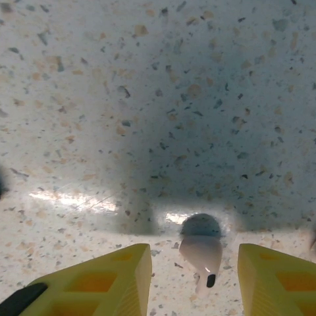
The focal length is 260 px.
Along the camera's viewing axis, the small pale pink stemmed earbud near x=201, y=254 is 9.3 cm out.
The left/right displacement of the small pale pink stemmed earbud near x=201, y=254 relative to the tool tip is 0.3 cm to the right.
